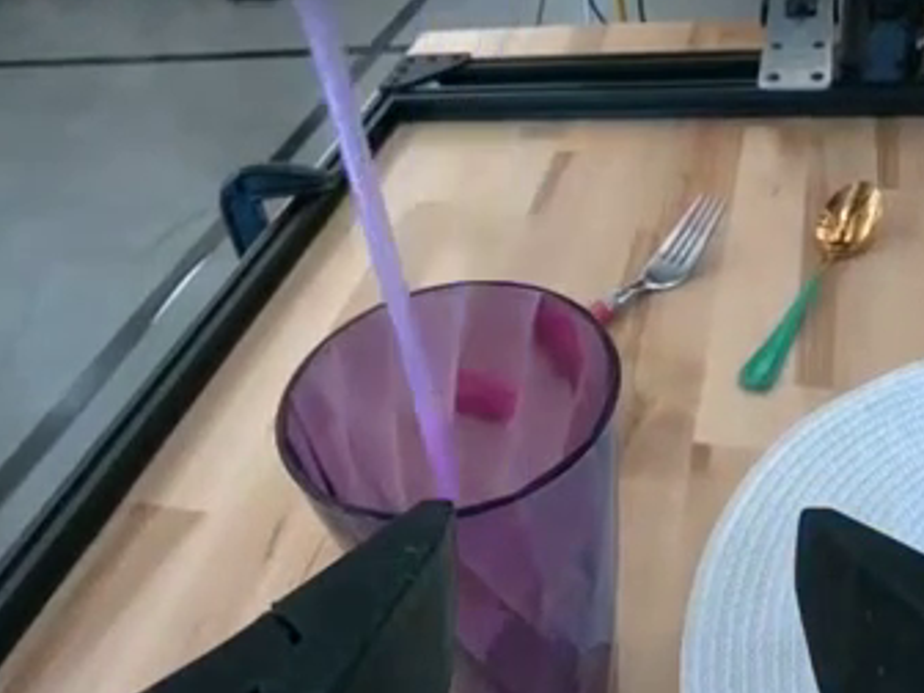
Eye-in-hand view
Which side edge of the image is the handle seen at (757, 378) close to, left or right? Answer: right
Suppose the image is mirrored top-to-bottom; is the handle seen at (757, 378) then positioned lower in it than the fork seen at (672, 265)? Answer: no
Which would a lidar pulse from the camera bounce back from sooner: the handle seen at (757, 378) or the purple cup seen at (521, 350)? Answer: the purple cup
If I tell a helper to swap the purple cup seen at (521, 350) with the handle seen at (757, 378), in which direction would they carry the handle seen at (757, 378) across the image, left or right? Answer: left
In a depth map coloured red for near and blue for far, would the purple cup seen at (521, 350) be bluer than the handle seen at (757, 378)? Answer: no
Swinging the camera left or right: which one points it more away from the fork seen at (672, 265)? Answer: left
